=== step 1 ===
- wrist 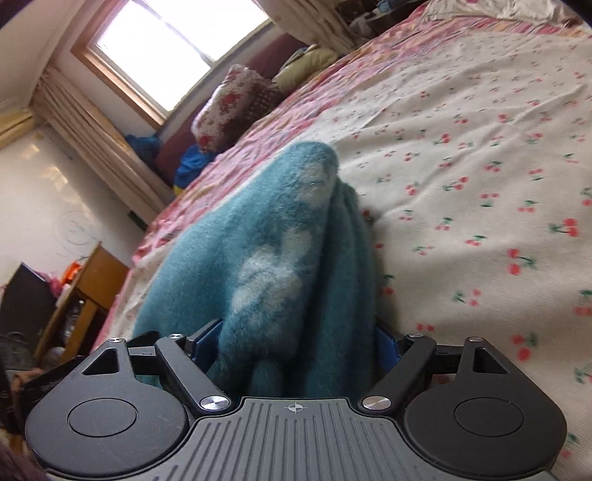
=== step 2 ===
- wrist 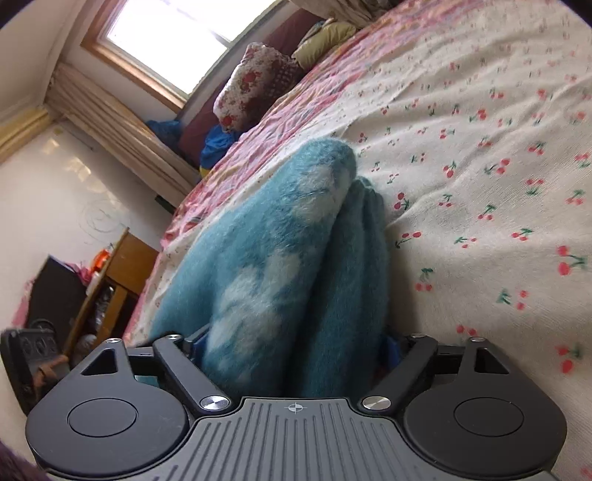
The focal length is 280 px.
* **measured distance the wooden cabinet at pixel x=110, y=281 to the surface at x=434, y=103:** 5.4 ft
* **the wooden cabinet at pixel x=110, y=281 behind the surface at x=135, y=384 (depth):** 4.1 ft
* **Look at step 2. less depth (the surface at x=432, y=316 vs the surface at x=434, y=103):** The surface at x=432, y=316
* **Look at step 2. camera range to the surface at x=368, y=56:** 1.6 ft
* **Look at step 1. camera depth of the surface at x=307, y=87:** 2.6 ft
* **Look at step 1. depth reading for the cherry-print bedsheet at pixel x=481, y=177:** 0.5 ft
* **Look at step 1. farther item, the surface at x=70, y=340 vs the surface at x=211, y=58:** The surface at x=211, y=58
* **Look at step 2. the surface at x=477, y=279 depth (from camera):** 0.4 ft
